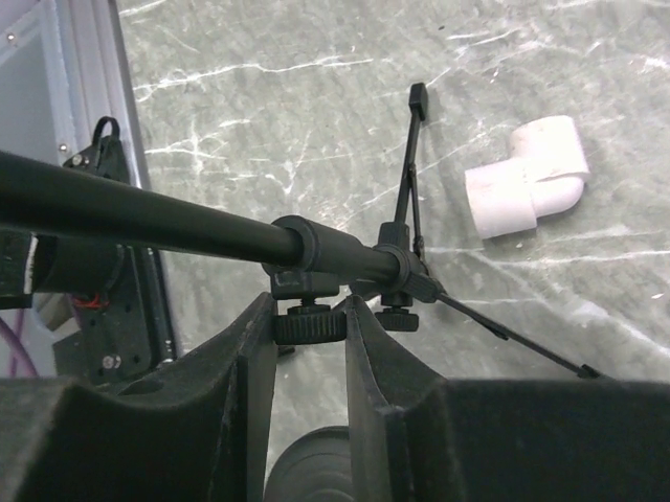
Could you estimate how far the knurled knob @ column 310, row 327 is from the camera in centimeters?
12.5 cm.
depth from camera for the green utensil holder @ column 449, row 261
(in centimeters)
No green utensil holder in view, so I can't say.
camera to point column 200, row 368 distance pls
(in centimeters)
About 8.5 cm.
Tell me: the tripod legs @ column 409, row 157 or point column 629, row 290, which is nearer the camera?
Point column 629, row 290 is nearer the lens.
